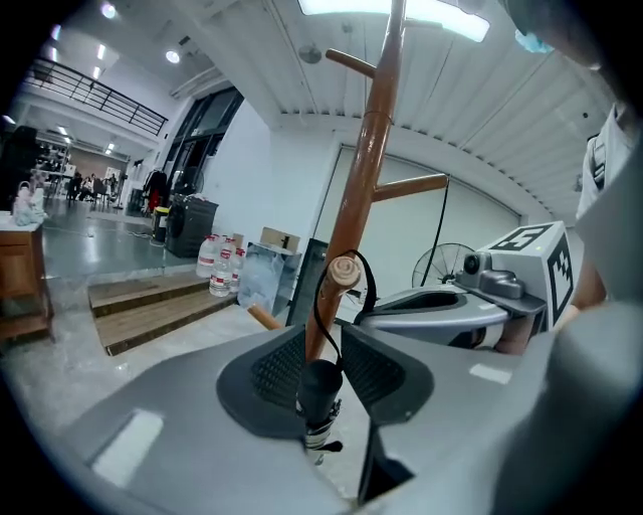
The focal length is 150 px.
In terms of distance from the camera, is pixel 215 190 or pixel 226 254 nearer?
pixel 226 254

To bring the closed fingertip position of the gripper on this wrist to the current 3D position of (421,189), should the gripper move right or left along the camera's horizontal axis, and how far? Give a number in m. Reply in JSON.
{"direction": "right", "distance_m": 0.093}

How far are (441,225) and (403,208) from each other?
2.031ft

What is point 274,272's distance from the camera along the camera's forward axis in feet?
5.018

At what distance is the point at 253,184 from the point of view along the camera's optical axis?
210.4cm

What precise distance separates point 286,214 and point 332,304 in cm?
201.8

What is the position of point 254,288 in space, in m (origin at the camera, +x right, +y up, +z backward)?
(-0.775, -0.377, -1.588)

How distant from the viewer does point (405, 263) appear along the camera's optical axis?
75.84 inches

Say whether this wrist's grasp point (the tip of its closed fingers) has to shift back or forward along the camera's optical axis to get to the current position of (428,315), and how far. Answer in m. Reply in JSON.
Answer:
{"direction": "back", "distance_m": 0.024}

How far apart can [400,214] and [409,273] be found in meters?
0.814

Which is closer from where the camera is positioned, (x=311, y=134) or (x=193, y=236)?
(x=193, y=236)

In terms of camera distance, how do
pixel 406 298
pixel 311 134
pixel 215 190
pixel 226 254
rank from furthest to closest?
pixel 215 190 → pixel 311 134 → pixel 226 254 → pixel 406 298

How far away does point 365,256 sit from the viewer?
2023 mm

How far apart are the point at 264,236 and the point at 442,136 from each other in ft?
9.354

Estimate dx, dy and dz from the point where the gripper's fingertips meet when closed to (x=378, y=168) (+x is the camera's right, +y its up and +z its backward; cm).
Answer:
(4.7, 14.0, -2.6)

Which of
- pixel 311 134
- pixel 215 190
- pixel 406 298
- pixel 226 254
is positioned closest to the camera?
pixel 406 298

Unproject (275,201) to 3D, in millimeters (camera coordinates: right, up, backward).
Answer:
(-686, 753, -2040)

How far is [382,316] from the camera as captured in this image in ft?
0.321

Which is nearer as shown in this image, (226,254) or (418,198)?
(226,254)

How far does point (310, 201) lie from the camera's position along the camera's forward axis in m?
1.949

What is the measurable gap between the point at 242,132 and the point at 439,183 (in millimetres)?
3382

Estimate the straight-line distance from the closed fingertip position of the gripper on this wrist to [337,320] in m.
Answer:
2.067

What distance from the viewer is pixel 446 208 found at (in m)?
1.794

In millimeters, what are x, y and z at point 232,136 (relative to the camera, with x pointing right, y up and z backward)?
(-1742, 2255, -2192)

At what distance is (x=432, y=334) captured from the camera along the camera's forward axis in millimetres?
77

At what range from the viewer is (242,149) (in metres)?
2.145

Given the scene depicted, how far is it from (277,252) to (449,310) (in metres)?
1.544
